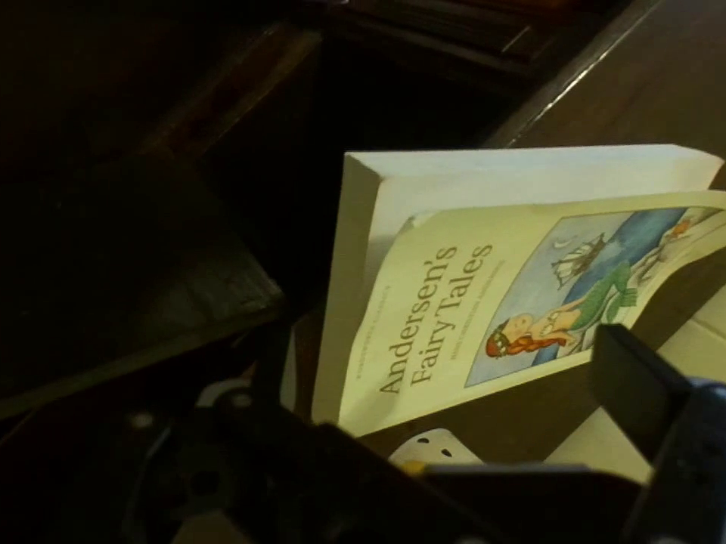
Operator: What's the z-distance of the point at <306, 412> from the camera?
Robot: Roughly 252 mm from the viewpoint.
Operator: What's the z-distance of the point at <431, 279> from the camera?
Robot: Roughly 207 mm from the viewpoint.
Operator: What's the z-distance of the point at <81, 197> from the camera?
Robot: Roughly 334 mm from the viewpoint.
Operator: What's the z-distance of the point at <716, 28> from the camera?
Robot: Roughly 272 mm from the viewpoint.
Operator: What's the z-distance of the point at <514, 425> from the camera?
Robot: Roughly 370 mm from the viewpoint.
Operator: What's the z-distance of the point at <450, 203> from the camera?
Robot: Roughly 205 mm from the viewpoint.
